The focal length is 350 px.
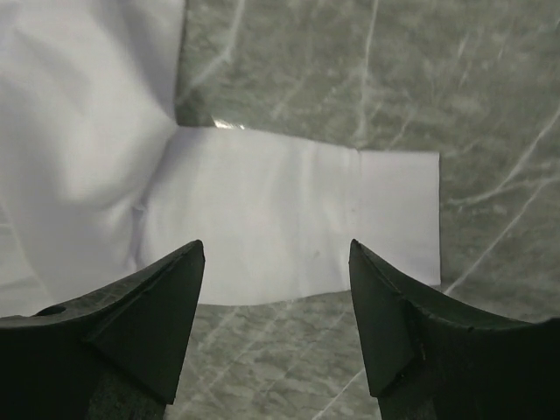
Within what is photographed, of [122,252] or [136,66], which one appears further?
[122,252]

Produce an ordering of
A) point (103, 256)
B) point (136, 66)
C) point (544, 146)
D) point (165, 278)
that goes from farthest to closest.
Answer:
point (103, 256) → point (136, 66) → point (544, 146) → point (165, 278)

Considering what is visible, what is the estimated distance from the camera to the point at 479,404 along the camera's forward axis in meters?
0.05

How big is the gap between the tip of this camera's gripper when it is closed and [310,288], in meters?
0.12

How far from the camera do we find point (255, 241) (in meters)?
0.28

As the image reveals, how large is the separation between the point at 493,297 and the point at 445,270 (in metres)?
0.04

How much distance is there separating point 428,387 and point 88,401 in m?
0.07

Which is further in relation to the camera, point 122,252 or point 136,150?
point 122,252

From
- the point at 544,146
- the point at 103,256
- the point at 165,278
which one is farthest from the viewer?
the point at 103,256

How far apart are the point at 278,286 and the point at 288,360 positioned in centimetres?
6.1

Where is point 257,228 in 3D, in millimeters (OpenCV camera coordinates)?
(-24, 16, 276)

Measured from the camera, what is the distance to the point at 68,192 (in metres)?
0.25

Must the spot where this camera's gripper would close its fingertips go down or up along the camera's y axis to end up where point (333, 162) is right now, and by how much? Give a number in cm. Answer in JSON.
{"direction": "up", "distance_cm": 5.3}

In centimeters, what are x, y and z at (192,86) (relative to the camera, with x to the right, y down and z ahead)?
(-8.0, -10.3, 29.0)

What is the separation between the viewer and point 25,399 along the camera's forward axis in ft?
0.18

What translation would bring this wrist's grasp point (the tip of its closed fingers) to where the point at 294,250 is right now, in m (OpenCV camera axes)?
(0.011, 0.014, 0.118)

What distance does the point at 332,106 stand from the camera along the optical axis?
261 millimetres

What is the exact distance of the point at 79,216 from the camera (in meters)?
0.26

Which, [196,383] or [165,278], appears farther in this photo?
[196,383]

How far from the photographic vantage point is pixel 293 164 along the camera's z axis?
269 millimetres

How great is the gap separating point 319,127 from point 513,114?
0.13m

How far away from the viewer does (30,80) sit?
0.24m

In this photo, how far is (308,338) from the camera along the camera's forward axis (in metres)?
0.27

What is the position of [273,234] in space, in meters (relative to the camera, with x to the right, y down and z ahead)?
(-0.011, 0.021, 0.272)

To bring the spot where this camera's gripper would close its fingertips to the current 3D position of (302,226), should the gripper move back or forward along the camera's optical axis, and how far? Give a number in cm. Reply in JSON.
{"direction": "forward", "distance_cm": 11.8}

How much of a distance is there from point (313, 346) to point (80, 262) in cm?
19.3

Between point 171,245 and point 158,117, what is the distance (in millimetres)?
110
